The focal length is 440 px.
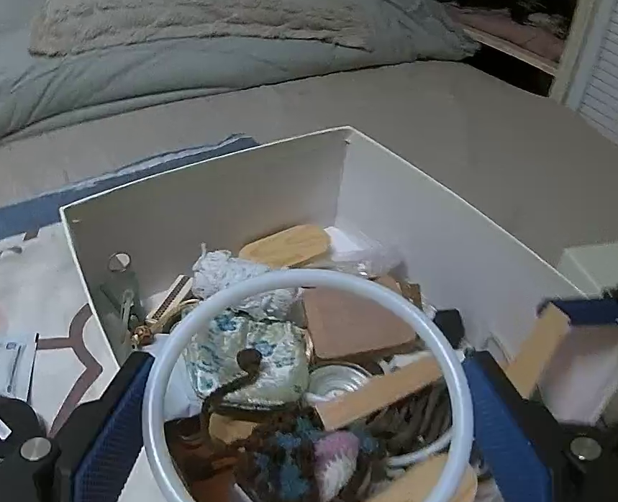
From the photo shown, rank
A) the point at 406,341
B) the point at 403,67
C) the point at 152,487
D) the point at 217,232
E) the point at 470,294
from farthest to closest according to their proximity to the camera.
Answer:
the point at 403,67, the point at 217,232, the point at 470,294, the point at 406,341, the point at 152,487

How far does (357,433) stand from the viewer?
0.798ft

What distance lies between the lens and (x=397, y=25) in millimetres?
942

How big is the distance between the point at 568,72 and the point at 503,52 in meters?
0.236

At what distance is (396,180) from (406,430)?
0.687 ft

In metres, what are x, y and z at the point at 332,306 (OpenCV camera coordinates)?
(0.018, 0.041, 0.327)

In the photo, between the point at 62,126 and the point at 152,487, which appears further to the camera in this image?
the point at 62,126

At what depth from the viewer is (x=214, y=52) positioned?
2.323 feet

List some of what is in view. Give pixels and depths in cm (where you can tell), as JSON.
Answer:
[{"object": "white box", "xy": [455, 208], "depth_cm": 32.9}, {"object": "white plastic ring", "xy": [181, 475]}]

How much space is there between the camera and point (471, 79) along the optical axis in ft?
3.146

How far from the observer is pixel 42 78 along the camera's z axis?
0.560 metres

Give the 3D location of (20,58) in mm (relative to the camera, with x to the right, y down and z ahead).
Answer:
(-462, -305, 547)

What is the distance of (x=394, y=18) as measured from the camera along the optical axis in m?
0.946

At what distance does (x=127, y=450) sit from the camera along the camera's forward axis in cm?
8.6

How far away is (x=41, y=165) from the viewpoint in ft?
1.711

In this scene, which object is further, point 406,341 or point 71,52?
point 71,52

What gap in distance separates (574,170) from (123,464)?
2.758 ft

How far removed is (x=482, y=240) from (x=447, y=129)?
483 millimetres
